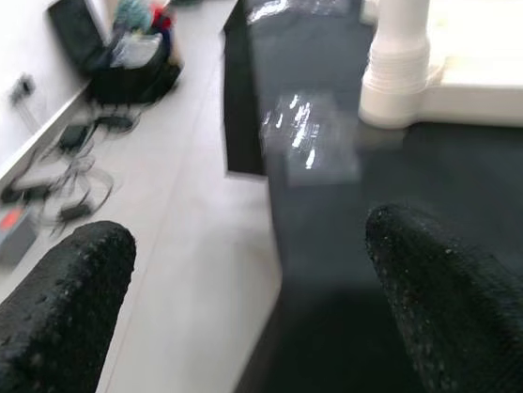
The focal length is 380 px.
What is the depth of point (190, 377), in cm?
83.7
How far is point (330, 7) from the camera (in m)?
0.671
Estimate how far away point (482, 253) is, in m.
0.069
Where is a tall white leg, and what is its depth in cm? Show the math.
Location: (394, 81)
Edges: (372, 44), (428, 54)
Span in the image = √((428 - 372)² + (54 - 44)²) = 57 px
True span ≈ 4.8 cm
Depth = focal length × true span / span in the image = 380 × 4.8 / 57 = 32.0 cm
